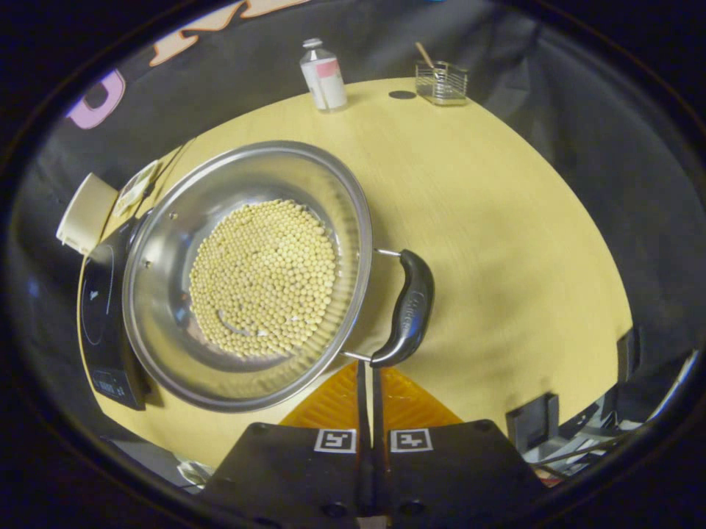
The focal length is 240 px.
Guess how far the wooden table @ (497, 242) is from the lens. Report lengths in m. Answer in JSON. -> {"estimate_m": 0.210}
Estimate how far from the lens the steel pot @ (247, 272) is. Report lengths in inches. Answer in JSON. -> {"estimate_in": 9.3}
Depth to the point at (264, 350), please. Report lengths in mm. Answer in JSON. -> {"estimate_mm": 200}
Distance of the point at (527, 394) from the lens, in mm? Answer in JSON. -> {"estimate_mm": 144}
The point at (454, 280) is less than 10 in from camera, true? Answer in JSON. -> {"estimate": true}
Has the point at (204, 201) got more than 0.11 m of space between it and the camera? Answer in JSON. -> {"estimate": true}
